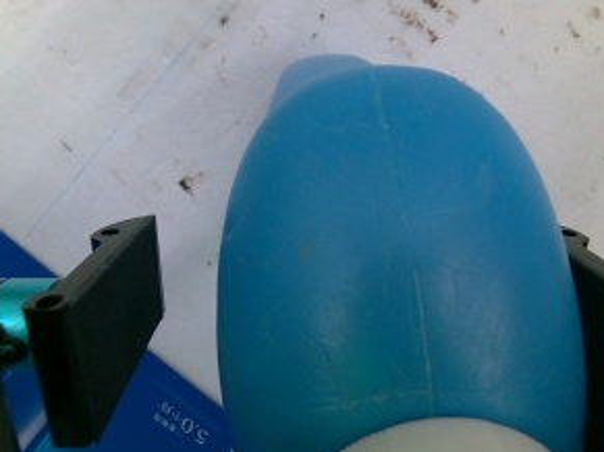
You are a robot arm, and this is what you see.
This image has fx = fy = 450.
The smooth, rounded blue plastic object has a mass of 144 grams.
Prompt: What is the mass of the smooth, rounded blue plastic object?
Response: Its mass is 144 grams.

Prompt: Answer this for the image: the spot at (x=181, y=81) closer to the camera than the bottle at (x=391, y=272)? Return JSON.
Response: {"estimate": false}

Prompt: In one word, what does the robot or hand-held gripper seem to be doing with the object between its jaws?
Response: Grasping

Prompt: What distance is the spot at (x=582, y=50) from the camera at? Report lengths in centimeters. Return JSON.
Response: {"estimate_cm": 20.2}

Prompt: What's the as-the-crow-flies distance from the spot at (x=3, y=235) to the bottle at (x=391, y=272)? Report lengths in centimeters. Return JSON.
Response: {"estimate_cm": 23.5}

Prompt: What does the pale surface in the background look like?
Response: It is a whitish surface with scattered dark specks and smudges.

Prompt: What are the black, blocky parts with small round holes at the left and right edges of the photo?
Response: Gripper fingers

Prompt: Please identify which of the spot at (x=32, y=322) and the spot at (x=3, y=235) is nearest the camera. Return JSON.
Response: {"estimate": "spot at (x=32, y=322)"}

